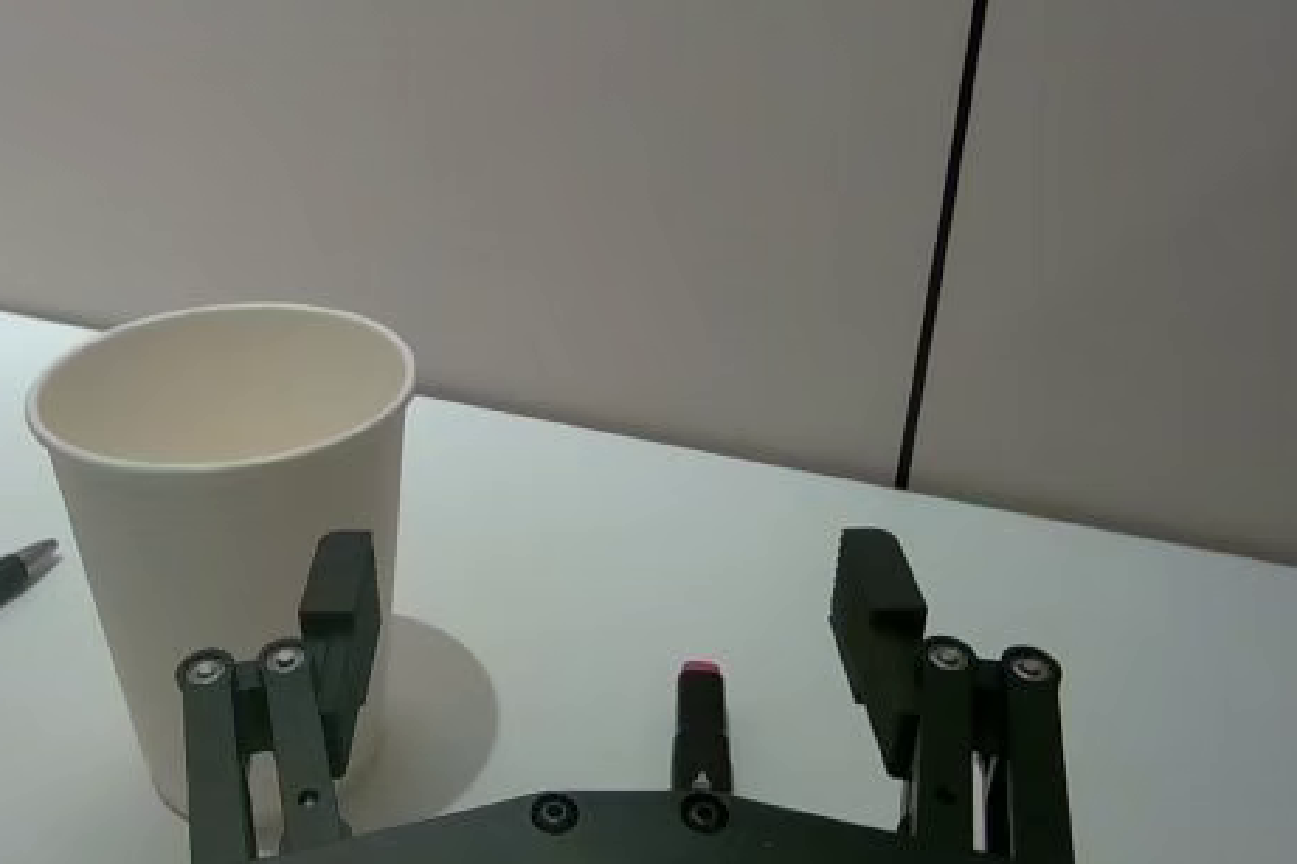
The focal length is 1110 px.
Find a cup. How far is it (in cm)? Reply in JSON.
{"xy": [215, 437], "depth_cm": 29.4}
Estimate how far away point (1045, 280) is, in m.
0.391
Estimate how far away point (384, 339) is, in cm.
28.3
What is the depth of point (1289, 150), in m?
0.348
